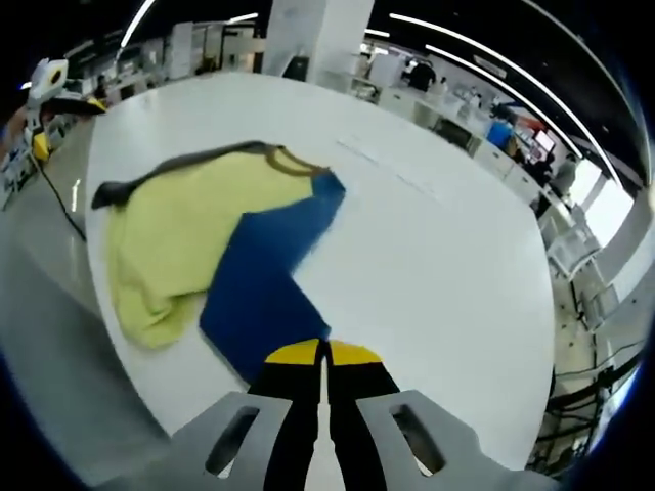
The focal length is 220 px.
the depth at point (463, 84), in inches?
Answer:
~142.9in
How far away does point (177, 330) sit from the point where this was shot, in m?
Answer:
~0.172m
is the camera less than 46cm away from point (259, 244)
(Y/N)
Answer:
Y
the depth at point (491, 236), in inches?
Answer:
~15.4in
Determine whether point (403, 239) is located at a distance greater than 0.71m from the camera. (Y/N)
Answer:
N
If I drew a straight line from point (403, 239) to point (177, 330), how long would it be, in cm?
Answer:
~32.3cm
